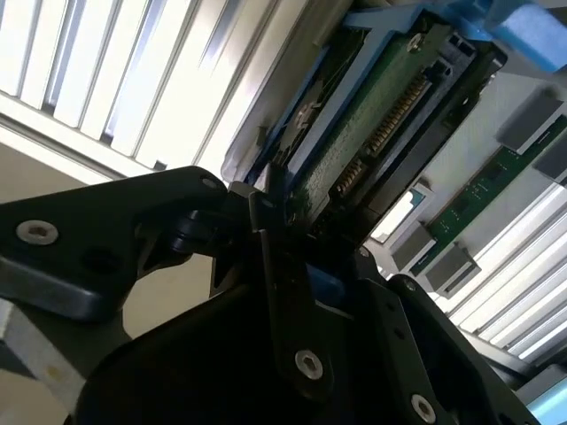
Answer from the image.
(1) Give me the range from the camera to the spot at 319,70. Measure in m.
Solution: 0.191 m
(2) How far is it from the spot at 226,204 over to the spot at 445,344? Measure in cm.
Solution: 7.6 cm
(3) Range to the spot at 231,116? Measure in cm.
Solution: 23.9 cm
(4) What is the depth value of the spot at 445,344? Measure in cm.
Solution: 9.7 cm
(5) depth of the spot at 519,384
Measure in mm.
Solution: 355 mm
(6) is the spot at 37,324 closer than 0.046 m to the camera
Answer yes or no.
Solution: no
